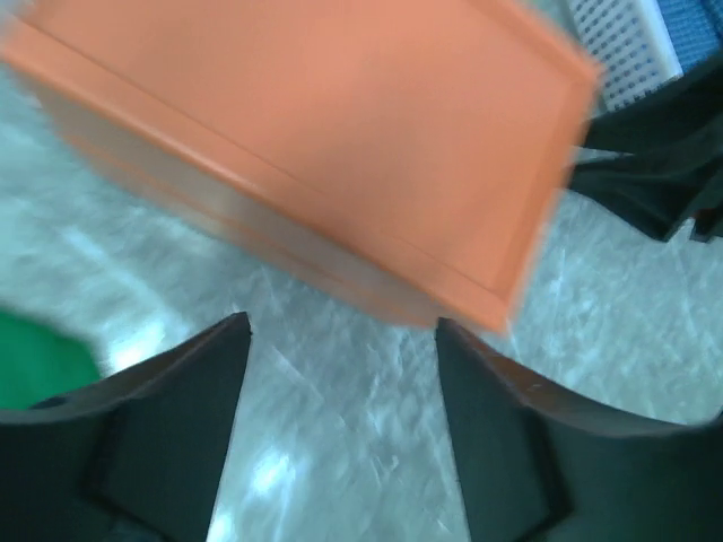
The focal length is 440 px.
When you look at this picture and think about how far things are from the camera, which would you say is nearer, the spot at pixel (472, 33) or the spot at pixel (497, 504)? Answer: The spot at pixel (497, 504)
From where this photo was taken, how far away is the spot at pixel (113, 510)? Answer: 0.070 m
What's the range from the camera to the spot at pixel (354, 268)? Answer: 0.217 m
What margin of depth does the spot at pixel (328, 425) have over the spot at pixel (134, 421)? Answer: 0.253 m
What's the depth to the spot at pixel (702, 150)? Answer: 0.204 m
